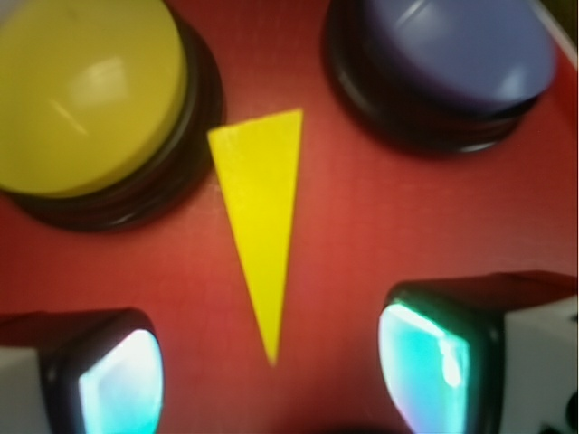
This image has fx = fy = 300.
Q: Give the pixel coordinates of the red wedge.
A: can't see any red wedge
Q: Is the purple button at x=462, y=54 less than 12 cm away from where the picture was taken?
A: yep
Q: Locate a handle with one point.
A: can't see any handle
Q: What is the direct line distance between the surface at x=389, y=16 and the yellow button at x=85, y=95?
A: 8.8 cm
